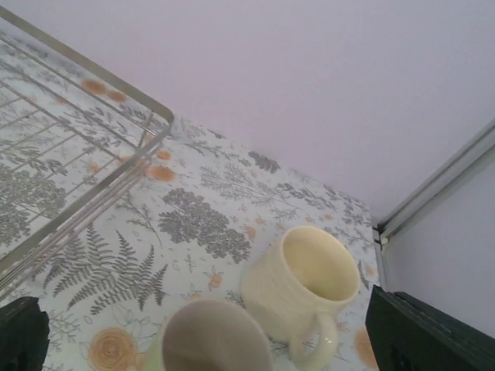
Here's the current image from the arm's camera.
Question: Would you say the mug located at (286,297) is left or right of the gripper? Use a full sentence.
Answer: To bring the tool in line with the mug located at (286,297), nudge it right.

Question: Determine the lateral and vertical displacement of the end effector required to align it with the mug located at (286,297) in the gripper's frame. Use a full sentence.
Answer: The in-plane displacement from the gripper axis to the mug located at (286,297) amounts to 6.7 centimeters right and 16.1 centimeters down.

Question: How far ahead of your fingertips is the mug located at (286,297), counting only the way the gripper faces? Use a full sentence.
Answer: To be level with the mug located at (286,297), the gripper must still advance 18.5 centimeters.

